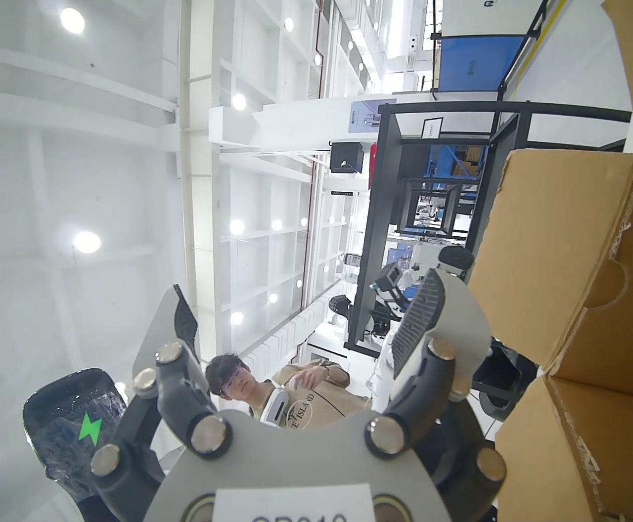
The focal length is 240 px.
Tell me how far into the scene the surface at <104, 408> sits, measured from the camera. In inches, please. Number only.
16.1
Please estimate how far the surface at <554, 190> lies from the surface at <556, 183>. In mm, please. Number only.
8
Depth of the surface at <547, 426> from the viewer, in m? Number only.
0.210
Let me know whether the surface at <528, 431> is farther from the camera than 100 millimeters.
yes
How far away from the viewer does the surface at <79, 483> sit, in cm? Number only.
32.4
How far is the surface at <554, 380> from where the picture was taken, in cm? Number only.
23.1
